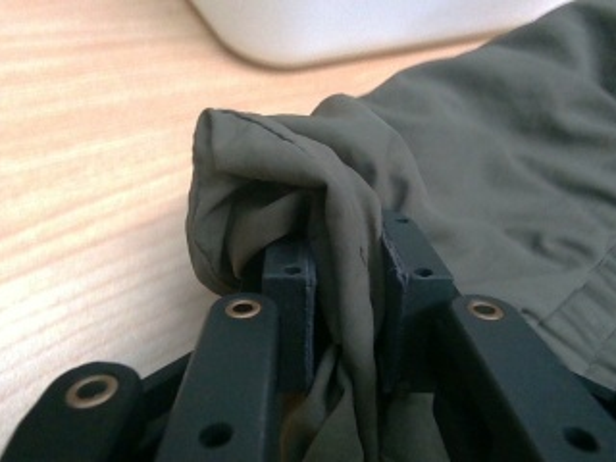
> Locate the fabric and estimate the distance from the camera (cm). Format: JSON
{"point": [345, 239], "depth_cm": 8.3}
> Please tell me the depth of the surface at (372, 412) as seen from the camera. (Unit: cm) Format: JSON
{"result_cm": 8.5}
